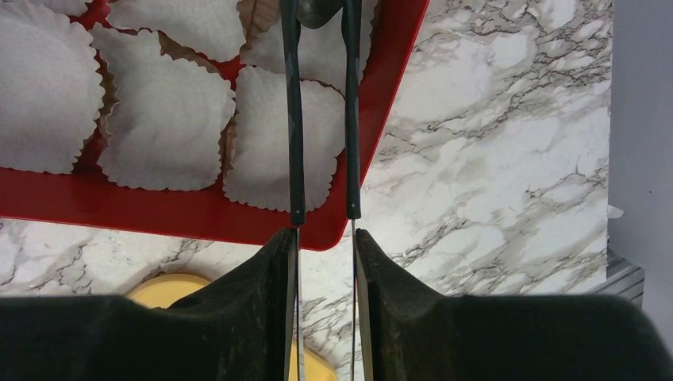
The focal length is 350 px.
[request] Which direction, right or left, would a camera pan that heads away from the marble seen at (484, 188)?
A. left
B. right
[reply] A. left
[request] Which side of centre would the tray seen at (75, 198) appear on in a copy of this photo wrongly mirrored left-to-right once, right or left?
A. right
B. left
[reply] A. right
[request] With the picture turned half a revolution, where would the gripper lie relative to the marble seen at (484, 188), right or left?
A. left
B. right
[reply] B. right
